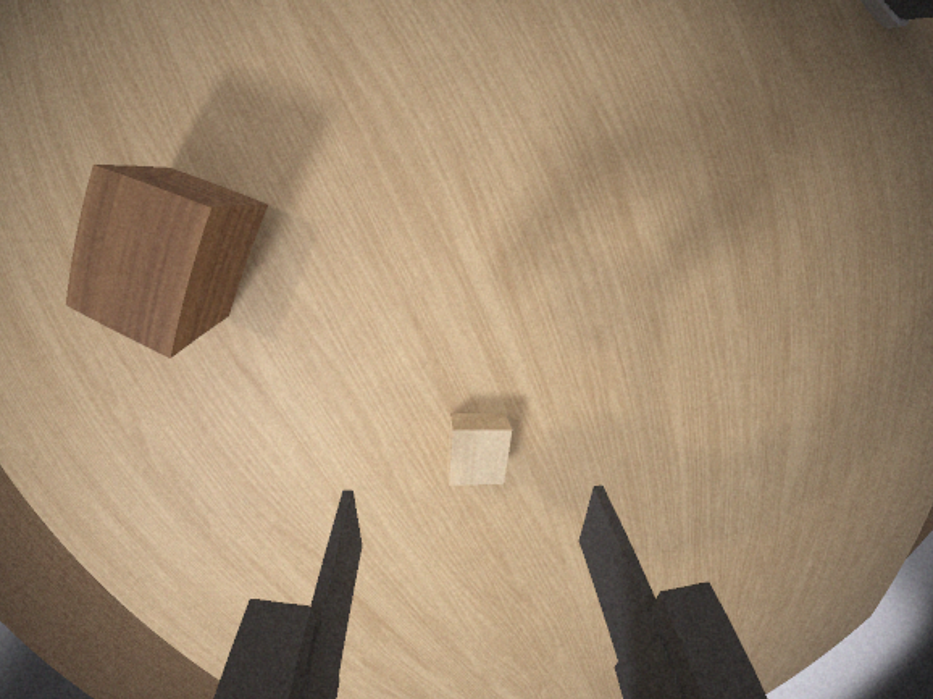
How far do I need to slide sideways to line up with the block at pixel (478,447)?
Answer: 0.4in to the right
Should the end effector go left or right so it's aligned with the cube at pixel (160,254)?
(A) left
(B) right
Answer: (A)
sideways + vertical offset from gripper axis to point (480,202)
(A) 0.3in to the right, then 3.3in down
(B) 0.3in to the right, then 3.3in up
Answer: (B)
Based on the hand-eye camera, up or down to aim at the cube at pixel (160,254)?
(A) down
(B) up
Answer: (B)
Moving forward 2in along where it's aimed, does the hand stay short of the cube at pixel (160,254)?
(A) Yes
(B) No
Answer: (B)
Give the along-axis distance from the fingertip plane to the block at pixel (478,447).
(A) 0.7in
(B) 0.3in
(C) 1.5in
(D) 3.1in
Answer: (D)
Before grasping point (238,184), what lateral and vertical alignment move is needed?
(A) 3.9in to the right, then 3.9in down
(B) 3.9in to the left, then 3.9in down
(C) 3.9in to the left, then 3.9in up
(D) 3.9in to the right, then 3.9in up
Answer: (C)
